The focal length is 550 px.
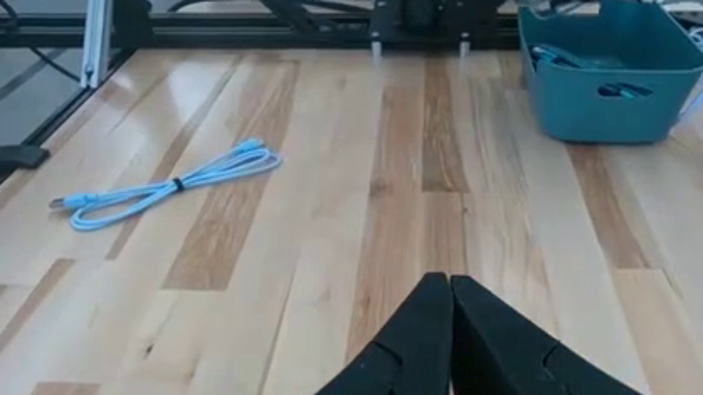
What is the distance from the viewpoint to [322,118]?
1.818ft

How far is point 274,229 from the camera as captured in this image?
1.394 ft

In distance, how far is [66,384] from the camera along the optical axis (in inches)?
12.97

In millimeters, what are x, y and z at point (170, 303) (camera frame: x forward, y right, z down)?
(373, -119, 70)

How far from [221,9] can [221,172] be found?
394 mm

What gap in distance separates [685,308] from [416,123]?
29.1cm

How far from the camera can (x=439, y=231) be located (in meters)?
0.412

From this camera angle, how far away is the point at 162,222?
0.441 m

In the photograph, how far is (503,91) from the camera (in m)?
0.578

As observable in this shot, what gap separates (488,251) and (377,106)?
232 mm

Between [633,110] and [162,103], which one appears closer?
[633,110]

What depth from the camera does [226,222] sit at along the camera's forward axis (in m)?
0.436

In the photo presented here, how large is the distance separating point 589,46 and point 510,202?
0.291 meters

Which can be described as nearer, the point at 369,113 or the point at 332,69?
the point at 369,113

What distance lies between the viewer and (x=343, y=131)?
1.743ft

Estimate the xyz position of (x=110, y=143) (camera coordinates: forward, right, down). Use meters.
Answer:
(0.541, -0.228, -0.051)

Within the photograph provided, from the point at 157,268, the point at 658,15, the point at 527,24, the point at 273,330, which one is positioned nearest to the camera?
the point at 273,330

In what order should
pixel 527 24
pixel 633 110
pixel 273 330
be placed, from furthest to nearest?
pixel 527 24, pixel 633 110, pixel 273 330

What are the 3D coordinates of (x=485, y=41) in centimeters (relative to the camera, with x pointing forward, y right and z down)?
(66.6, 16.6, -19.3)

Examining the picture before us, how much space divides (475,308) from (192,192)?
0.412 metres

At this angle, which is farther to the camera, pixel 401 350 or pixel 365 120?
pixel 365 120

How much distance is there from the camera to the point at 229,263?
0.400 meters

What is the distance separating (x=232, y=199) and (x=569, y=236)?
26.8 cm
